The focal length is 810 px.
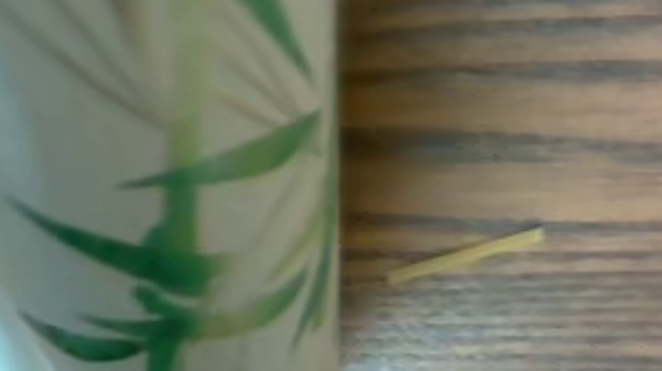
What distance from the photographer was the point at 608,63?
0.328 ft

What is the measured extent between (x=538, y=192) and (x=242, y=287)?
1.69 inches

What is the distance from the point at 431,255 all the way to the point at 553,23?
32mm

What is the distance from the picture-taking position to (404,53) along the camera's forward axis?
9.8 cm

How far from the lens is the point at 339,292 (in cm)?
10.8

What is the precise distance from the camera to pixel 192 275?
3.08 inches

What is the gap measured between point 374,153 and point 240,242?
0.092 ft

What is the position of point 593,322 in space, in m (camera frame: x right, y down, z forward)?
(0.034, 0.018, 0.111)

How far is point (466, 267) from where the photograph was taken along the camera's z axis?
10.8cm

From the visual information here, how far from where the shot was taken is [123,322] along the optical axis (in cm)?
7.8

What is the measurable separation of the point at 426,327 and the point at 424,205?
0.02 meters

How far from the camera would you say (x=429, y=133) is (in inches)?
4.00

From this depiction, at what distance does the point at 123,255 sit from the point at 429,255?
0.146 ft

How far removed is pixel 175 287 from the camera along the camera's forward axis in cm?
7.8

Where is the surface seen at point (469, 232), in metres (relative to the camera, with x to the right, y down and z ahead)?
(0.017, 0.006, 0.106)

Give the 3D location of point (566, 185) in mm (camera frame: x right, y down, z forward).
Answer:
(28, 0, 105)

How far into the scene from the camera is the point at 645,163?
4.10 inches
